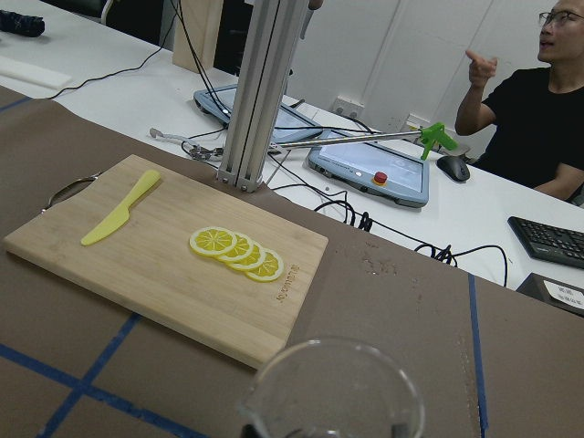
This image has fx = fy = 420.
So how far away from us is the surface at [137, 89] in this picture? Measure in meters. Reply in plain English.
Its depth is about 1.085 metres.
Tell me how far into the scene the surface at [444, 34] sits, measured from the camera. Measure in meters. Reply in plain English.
It's 2.215 metres away.
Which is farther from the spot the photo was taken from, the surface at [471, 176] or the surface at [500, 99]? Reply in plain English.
I'd go with the surface at [500, 99].
